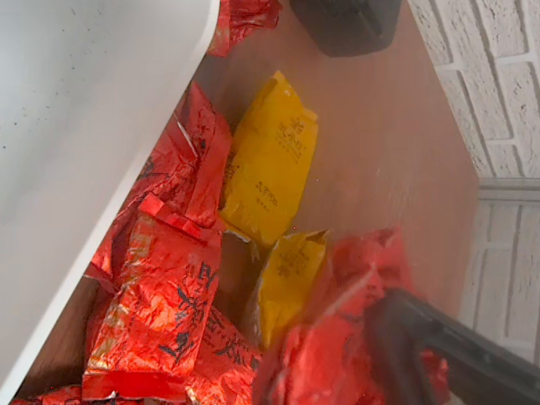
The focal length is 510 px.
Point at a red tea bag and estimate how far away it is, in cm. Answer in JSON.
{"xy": [144, 337], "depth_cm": 25.6}
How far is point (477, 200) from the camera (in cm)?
84.3
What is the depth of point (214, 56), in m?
0.336
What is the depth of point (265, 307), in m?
0.322
